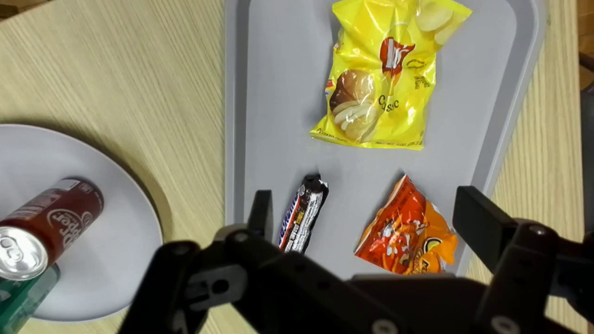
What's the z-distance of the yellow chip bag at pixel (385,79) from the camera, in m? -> ~0.314 meters
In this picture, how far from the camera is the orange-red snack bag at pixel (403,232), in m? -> ~0.377 meters
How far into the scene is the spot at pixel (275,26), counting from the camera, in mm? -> ~327 millimeters
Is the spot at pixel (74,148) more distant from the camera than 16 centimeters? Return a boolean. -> True
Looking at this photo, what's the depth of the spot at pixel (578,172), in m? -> ~0.405 meters
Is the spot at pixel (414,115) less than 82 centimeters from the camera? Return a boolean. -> True
